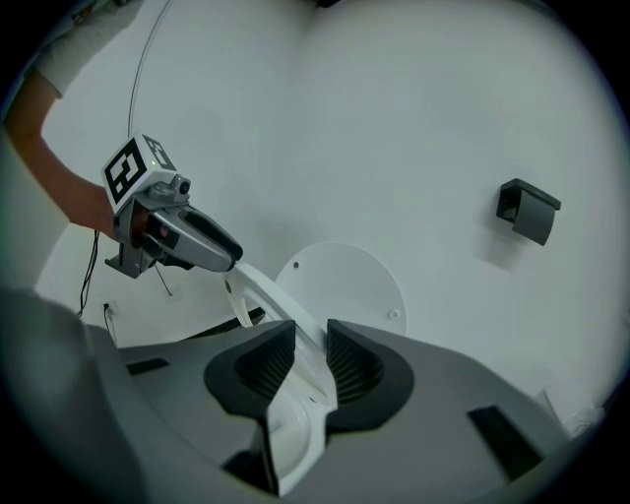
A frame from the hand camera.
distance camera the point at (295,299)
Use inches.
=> 15.1 inches
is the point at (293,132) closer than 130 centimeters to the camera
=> yes
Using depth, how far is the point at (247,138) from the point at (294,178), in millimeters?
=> 328 millimeters
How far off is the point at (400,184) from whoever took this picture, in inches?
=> 17.4 inches
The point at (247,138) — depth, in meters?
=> 0.618 meters
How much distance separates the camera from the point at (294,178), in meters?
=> 0.725 meters
